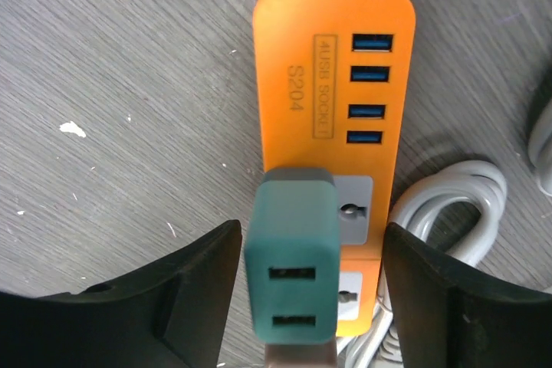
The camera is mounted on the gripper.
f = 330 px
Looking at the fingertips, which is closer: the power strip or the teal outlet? teal outlet
